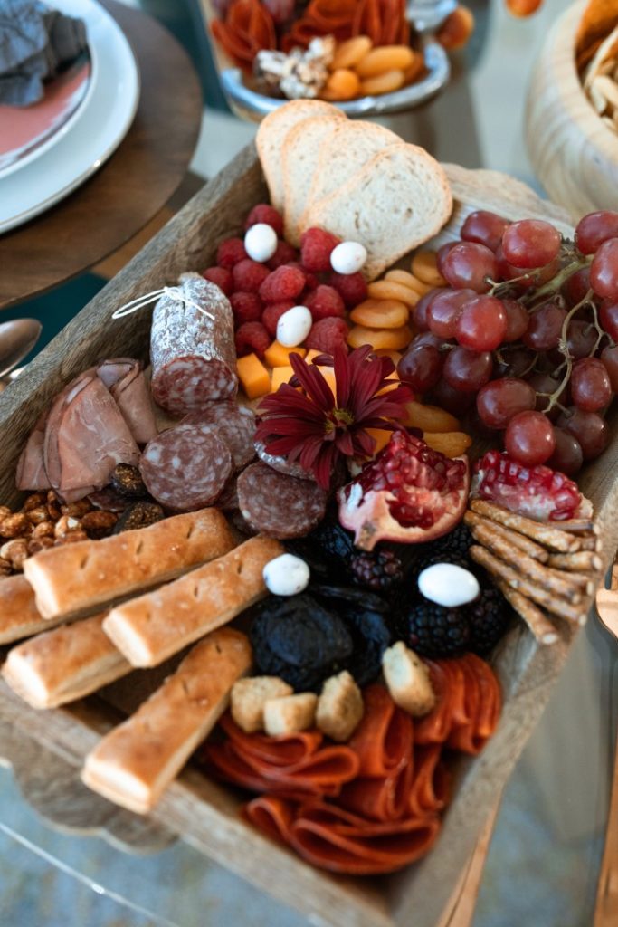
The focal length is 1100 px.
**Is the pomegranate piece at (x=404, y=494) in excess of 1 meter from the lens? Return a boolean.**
false

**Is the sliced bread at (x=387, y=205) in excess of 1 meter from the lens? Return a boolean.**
false

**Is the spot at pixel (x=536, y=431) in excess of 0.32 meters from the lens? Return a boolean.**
true

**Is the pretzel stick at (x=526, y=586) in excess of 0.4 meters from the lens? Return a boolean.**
true

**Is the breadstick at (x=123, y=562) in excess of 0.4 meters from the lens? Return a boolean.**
true

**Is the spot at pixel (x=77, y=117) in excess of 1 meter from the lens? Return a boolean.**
false

